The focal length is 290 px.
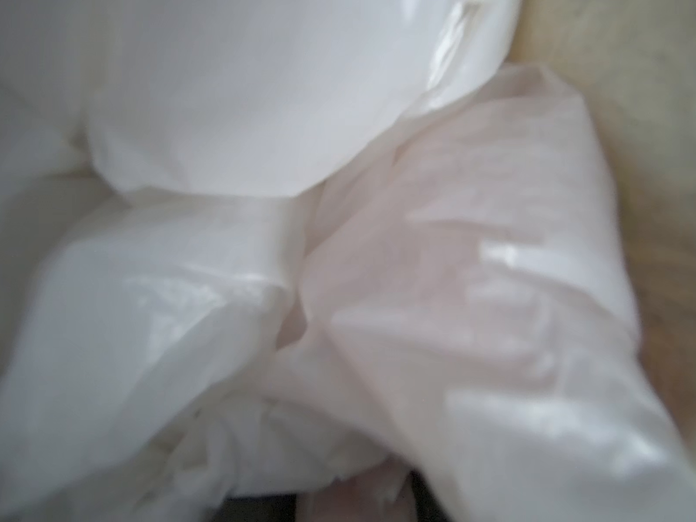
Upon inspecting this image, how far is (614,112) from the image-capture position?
0.203ft

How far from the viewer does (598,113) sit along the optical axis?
6.4cm

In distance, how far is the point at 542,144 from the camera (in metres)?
0.058

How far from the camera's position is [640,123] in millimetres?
60

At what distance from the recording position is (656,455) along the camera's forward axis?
73mm

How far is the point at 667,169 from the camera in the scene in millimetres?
59

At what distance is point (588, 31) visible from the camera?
62mm

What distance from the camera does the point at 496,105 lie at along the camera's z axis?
0.061m
